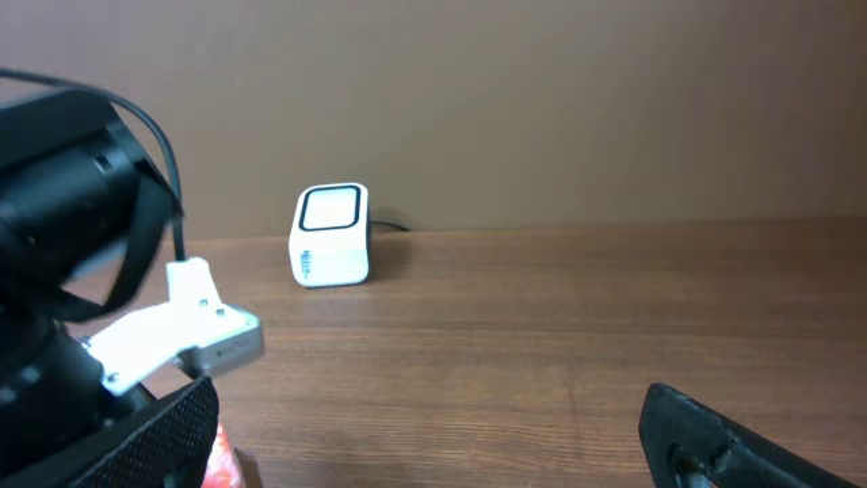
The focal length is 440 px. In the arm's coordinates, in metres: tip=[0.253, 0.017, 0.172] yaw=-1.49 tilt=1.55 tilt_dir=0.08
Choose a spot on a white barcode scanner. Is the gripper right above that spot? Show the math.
White barcode scanner: pixel (329, 237)
Where the gripper would land: below the picture
Gap right in the picture ≈ -0.124 m
Gap up in the picture ≈ 0.385 m
Picture right, in the arm's axes = (cos(yaw), sin(yaw)) = (cos(-1.49), sin(-1.49)) = (0.081, -0.997)
Picture up, in the arm's axes = (-sin(yaw), cos(yaw)) = (0.997, 0.081)
Move = gap right × picture right + gap up × picture up = -0.124 × (0.081, -0.997) + 0.385 × (0.997, 0.081) = (0.374, 0.155) m
Target = tip + move = (0.253, 0.017) + (0.374, 0.155) = (0.627, 0.172) m
Distance to move = √(0.374² + 0.155²) = 0.405 m
Lined up (within 0.02 m)? 0.405 ≥ 0.02, so no
